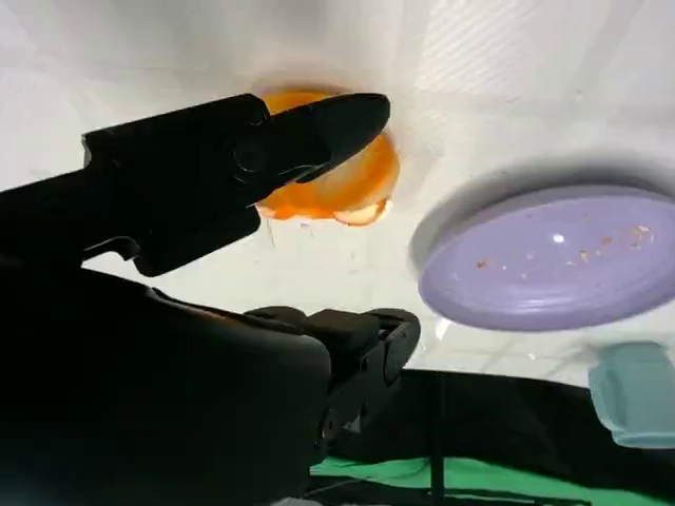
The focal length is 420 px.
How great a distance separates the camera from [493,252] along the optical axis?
31.6cm

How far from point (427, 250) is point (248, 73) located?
7.39 inches

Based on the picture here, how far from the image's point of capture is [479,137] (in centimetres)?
22.8

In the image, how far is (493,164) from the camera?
0.803 ft

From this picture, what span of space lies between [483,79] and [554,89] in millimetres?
35

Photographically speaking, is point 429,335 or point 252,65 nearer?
point 252,65

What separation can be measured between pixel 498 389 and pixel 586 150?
2.356 ft

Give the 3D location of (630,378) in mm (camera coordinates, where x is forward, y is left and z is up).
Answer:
(435, -311, -130)

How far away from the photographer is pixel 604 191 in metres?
0.235

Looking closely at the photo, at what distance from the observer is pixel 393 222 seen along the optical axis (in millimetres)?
299

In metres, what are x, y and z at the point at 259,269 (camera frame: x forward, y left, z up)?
(0.371, 0.070, -0.011)

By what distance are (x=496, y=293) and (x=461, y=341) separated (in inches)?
5.94

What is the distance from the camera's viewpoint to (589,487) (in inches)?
31.19

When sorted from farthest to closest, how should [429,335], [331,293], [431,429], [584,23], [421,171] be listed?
1. [431,429]
2. [429,335]
3. [331,293]
4. [421,171]
5. [584,23]

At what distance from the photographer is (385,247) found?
1.070 ft

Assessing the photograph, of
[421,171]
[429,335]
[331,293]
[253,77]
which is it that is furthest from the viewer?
[429,335]

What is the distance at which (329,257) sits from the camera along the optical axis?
1.134 ft

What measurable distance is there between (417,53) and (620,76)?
0.097 metres

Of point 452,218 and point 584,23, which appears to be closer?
point 584,23

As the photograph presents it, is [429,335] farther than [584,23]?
Yes

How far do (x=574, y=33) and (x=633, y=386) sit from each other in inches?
15.82

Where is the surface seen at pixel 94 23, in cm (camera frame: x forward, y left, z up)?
(19.1, 11.4, 11.0)

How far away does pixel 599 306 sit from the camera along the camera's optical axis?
350 mm
